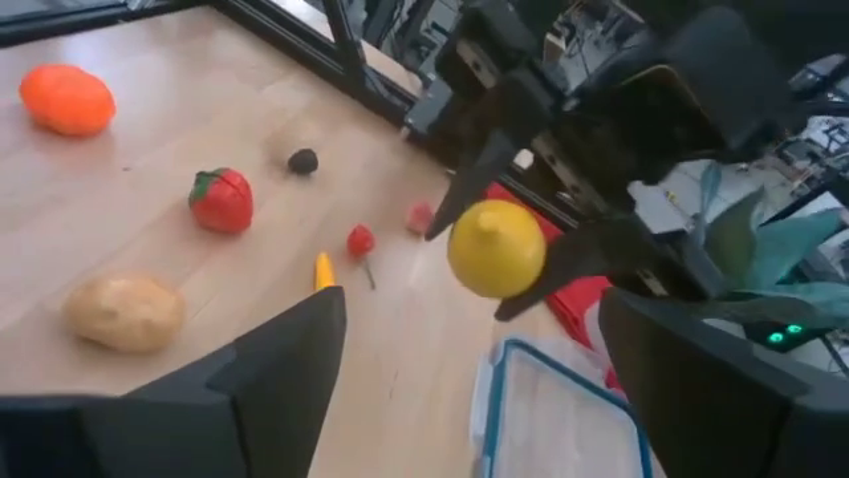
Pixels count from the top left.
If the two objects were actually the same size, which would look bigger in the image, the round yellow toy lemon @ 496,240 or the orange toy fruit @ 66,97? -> The round yellow toy lemon.
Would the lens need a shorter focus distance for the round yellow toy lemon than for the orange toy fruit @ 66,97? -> Yes.
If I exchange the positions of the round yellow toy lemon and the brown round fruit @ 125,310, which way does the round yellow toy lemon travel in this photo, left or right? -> Left.
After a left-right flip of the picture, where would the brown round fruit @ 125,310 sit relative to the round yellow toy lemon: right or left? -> Right.
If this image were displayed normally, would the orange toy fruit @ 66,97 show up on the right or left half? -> Left.
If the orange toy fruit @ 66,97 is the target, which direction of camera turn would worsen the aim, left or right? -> Right.
